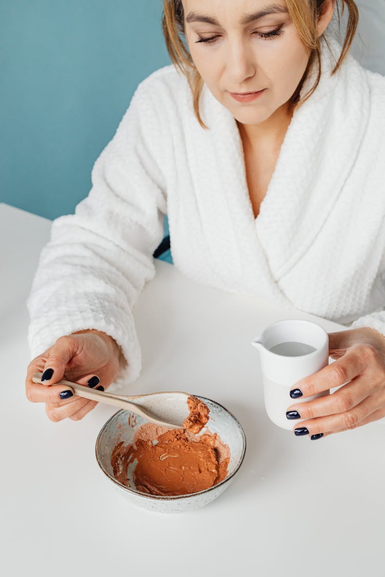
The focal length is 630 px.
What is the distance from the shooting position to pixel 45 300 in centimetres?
114

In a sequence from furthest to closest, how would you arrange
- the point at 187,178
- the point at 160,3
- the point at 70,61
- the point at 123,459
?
the point at 70,61
the point at 160,3
the point at 187,178
the point at 123,459

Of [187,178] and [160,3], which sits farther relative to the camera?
[160,3]

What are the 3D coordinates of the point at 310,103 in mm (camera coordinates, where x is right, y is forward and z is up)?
(225, 1195, 354)

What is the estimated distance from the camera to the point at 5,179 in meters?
2.80

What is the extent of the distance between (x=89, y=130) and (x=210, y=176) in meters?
1.28

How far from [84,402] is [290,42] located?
0.67 meters

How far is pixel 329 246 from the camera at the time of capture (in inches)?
49.9

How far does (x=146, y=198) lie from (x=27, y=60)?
54.9 inches

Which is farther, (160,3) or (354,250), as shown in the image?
(160,3)

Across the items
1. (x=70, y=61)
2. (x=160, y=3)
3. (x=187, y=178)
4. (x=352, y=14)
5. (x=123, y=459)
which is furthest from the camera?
(x=70, y=61)

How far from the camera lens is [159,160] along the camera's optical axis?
1.38 metres

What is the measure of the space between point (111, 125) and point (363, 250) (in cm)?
141

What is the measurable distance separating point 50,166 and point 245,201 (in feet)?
5.21

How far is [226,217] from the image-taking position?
1.31m

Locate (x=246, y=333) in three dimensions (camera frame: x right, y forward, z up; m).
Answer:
(0.10, 1.14, -0.08)

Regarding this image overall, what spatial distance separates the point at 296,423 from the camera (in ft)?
2.62

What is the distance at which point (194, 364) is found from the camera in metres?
1.07

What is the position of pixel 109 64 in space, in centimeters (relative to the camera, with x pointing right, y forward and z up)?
(-30, 223, 80)

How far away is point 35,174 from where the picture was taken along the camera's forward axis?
2.70 metres

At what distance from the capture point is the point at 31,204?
9.14 feet

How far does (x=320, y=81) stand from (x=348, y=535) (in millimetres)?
816
